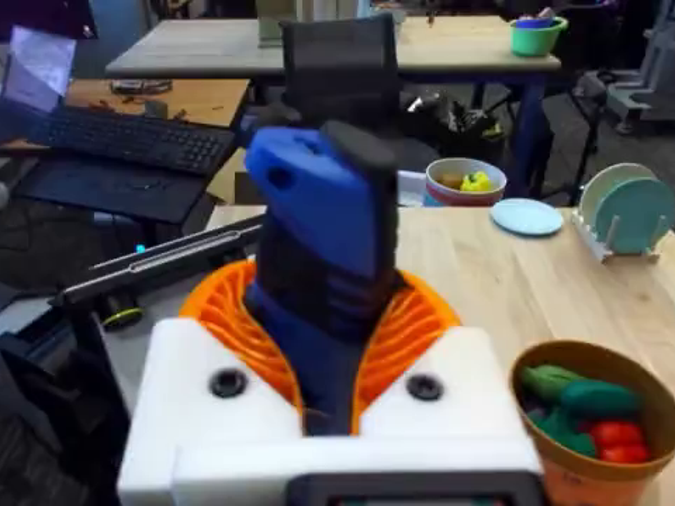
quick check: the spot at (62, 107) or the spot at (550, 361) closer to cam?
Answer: The spot at (550, 361).
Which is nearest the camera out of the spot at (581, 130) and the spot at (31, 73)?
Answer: The spot at (31, 73).
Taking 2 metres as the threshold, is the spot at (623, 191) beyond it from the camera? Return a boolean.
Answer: False
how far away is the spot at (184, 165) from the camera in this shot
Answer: 1.008 metres.
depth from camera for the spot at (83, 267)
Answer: 2.260 metres.
